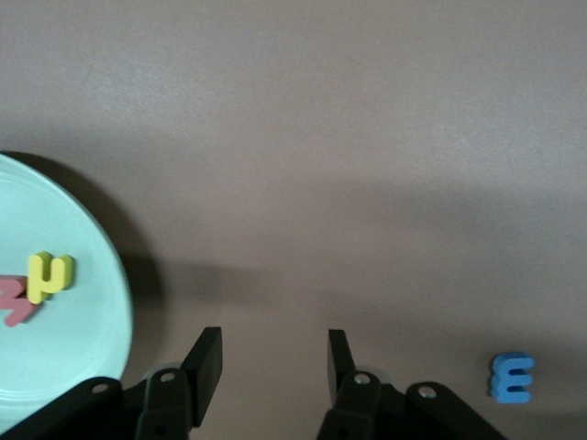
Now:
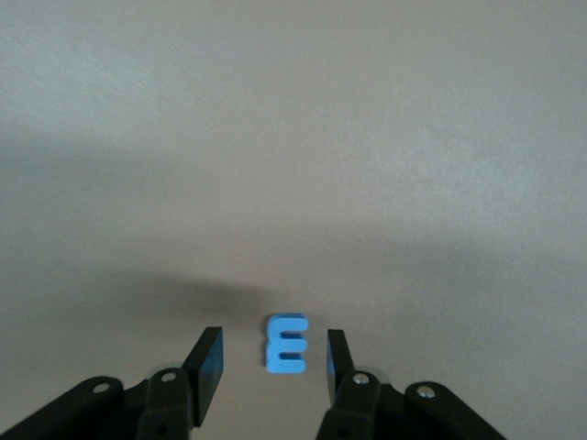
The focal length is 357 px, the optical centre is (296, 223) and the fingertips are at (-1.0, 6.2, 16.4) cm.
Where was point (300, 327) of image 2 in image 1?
[526, 365]
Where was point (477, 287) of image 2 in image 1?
out of view
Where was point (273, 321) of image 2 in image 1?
[502, 360]
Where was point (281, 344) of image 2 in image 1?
[510, 379]
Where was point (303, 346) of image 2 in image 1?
[528, 380]
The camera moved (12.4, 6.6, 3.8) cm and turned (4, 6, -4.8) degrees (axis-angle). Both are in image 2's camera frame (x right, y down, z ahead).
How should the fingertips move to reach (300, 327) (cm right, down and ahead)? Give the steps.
Match in image 1: (526, 365)
Lens distortion: small
Corrected for the turn = (526, 365) rotated by (-4, -6, 4.8) degrees = (469, 402)
Shift in x = 469 − 300 = 169 px
Pixels from centre = 469 − 296 = 173 px
Depth = (focal length × move right − pixels from centre × move ahead) ÷ shift = (357 × 12.4 − 173 × 3.8) ÷ 169 = (4426.8 − 657.4) ÷ 169 = 3769.4 ÷ 169 = 22.3 cm
Right of the camera = (x − centre x) × depth ÷ focal length = (300 − 296) × 22.3 ÷ 357 = 0.2 cm
Down from the camera = (y − centre y) × depth ÷ focal length = (327 − 223) × 22.3 ÷ 357 = 6.5 cm
From the fingertips = (right, down, depth) − fingertips = (0.2, 6.5, 22.3) − (-1.0, 6.2, 16.4) = (1.2, 0.3, 5.9) cm
Is that point where the fingertips would close? no
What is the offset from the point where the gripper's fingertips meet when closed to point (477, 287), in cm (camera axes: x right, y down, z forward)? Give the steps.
Match in image 1: out of view, so can't triangulate
Depth ≈ 22.8 cm
Right of the camera = (x − centre x) × depth ÷ focal length = (477 − 296) × 22.8 ÷ 357 = 11.6 cm
Down from the camera = (y − centre y) × depth ÷ focal length = (287 − 223) × 22.8 ÷ 357 = 4.1 cm
From the fingertips = (right, down, depth) − fingertips = (11.6, 4.1, 22.8) − (-1.0, 6.2, 16.4) = (12.6, -2.1, 6.4) cm
Is that point where the fingertips would close? no
